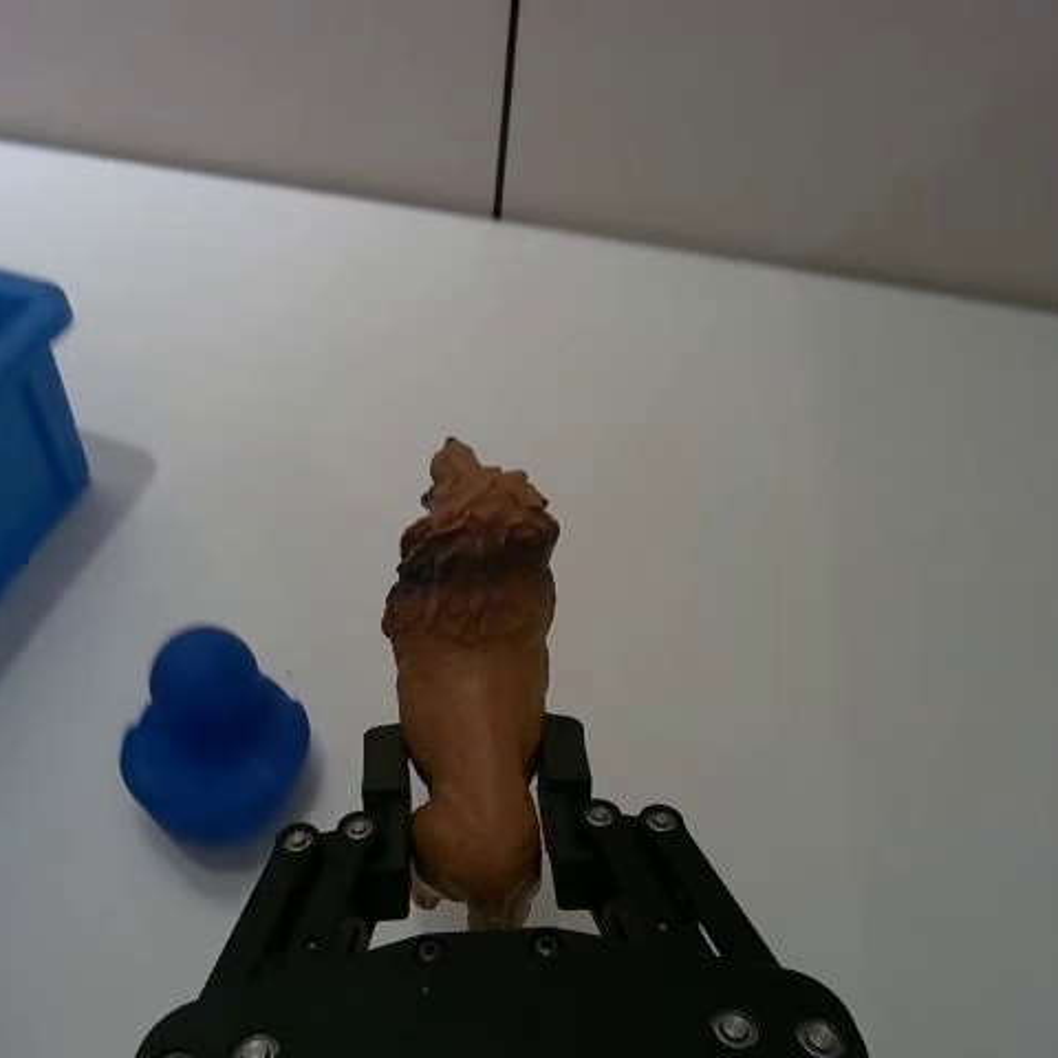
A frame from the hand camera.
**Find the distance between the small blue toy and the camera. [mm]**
208

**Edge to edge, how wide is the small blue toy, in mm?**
41

